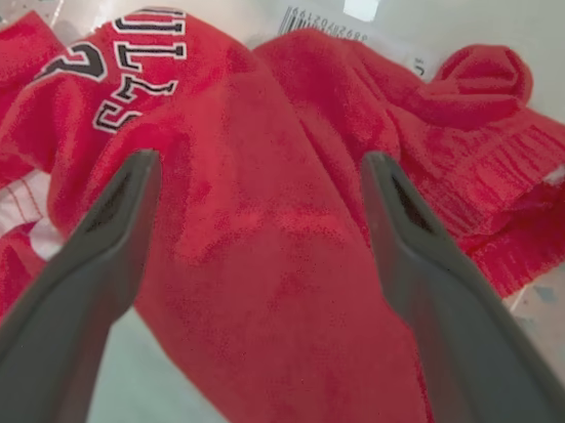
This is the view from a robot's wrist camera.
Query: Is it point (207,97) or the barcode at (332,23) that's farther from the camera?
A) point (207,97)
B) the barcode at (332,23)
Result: B
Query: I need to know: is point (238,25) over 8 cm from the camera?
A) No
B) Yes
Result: B
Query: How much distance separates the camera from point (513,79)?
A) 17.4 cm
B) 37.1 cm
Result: A
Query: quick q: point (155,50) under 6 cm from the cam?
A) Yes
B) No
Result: B
